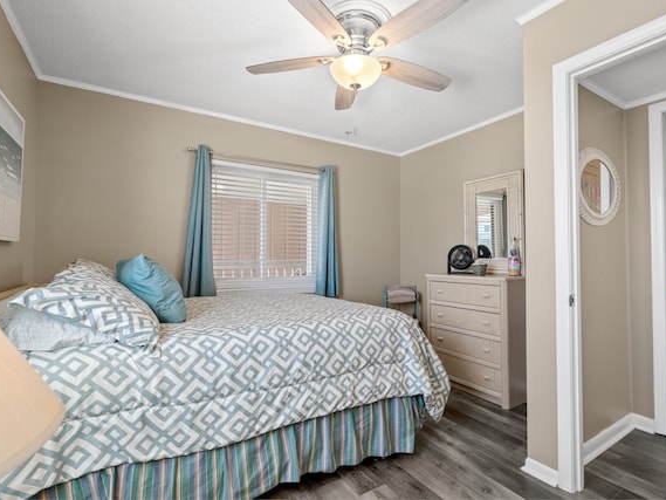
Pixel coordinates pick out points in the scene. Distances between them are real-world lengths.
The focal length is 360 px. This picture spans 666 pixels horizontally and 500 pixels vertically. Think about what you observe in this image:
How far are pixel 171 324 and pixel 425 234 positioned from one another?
10.2 feet

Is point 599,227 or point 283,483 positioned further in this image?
point 599,227

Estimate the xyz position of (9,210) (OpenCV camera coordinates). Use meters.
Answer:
(-1.84, -0.23, 2.12)

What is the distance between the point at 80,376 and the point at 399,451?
5.46ft

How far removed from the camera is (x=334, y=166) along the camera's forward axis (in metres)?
4.14

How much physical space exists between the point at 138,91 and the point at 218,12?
141 centimetres

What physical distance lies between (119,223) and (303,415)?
7.60ft

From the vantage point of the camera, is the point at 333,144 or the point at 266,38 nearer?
the point at 266,38

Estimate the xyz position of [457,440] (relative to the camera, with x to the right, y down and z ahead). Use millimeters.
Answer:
(801, 1226, 2290)

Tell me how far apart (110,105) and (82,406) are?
2.60 m

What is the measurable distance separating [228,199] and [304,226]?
0.88m

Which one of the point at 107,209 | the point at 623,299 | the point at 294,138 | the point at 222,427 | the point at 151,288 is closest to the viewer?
the point at 222,427

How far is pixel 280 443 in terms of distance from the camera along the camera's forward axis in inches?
69.2

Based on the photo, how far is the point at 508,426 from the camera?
2.48 meters

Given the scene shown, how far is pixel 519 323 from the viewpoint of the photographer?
2947 mm

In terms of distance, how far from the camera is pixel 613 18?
1.61m

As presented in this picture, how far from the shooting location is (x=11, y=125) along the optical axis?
2.10 m

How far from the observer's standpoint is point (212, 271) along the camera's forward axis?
330cm

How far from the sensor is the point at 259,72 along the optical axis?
7.01ft

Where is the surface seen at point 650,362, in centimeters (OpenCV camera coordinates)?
(218, 77, 240)

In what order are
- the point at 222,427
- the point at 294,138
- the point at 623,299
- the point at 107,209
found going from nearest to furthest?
the point at 222,427 → the point at 623,299 → the point at 107,209 → the point at 294,138

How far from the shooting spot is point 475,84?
2765 mm

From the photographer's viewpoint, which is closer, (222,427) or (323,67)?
(222,427)
